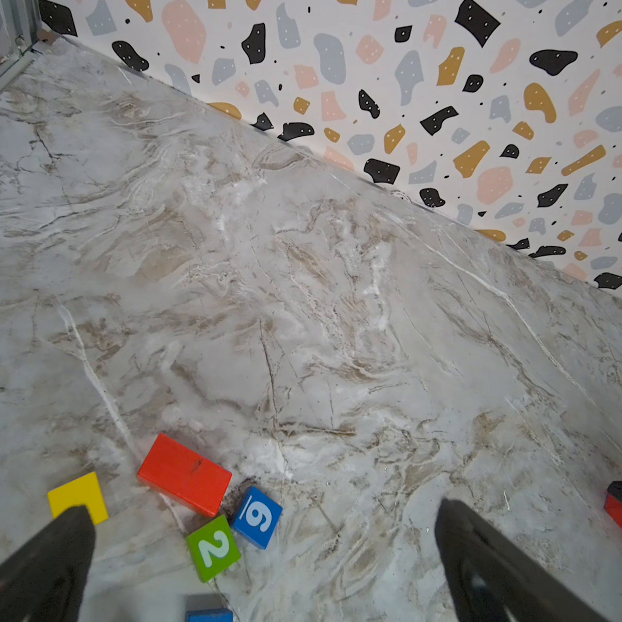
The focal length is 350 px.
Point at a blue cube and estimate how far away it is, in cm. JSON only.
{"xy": [257, 519], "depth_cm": 26.4}
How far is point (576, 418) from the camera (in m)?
0.46
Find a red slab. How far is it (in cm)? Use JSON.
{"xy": [177, 471], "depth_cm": 24.7}
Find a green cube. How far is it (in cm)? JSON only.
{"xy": [215, 553], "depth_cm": 24.6}
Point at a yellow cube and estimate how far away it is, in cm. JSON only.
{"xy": [81, 493], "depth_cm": 23.4}
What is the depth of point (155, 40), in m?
0.47
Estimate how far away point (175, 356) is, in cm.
31.3
